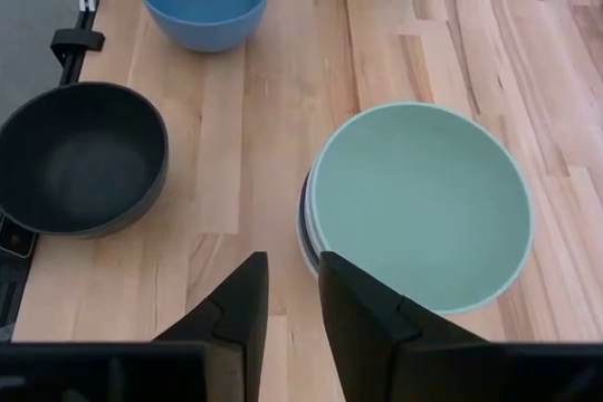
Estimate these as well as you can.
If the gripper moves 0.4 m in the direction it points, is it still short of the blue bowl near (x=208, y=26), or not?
No

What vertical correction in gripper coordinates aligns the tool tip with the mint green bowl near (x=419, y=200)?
Down 0.043 m

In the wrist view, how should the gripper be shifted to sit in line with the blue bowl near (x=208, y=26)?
Left 0.070 m, up 0.097 m

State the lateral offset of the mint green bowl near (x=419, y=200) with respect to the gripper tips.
Right 0.112 m

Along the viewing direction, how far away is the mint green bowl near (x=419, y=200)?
0.287 m

